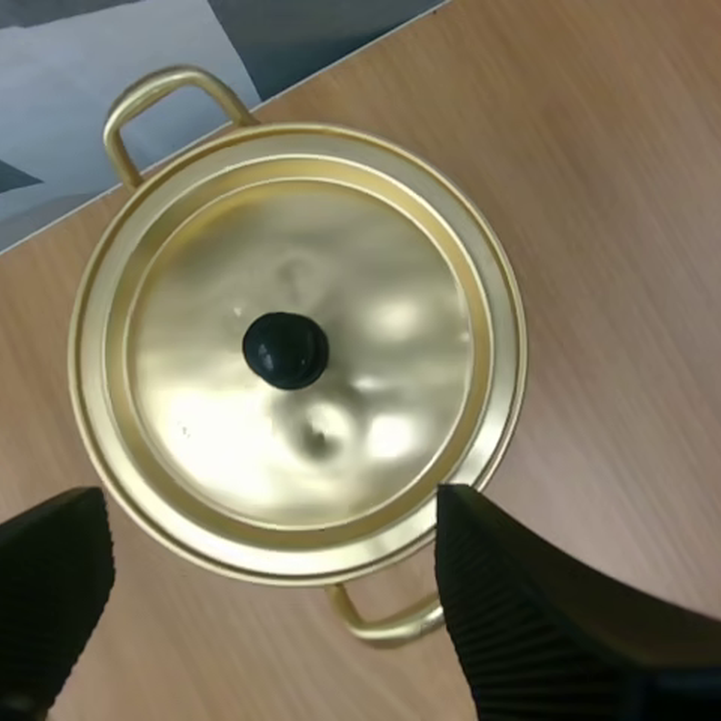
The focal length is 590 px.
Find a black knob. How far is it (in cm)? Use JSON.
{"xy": [287, 350], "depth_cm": 18.8}
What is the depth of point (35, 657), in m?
0.090
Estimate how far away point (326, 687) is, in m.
0.282
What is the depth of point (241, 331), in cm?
22.3
